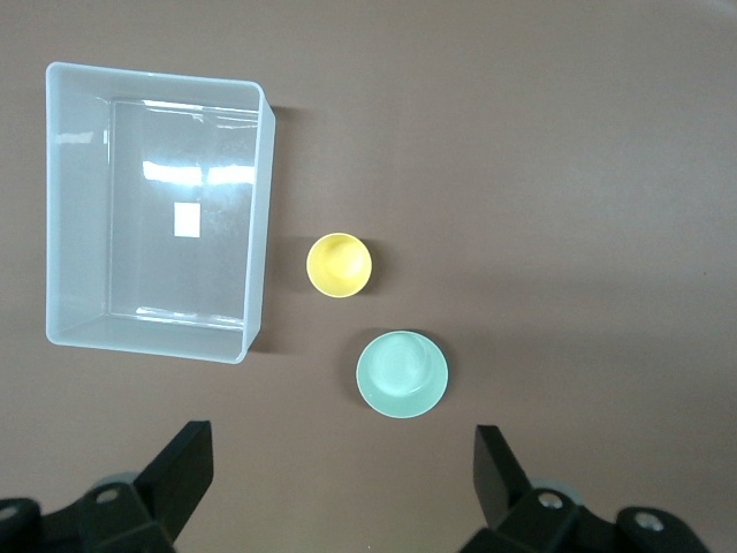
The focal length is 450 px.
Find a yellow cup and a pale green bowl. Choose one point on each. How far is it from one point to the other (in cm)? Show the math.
Yellow cup: pixel (340, 264), depth ≈ 60.8 cm
Pale green bowl: pixel (401, 373), depth ≈ 63.0 cm
Difference in the image plane ≈ 17.5 cm
Depth difference = 63.0 − 60.8 = 2.2 cm
Total distance = √(difference in the image plane² + depth difference²) = √(17.5² + 2.2²) = 17.6 cm
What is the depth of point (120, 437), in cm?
65.1
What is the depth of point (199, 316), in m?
0.625
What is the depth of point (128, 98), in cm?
58.3
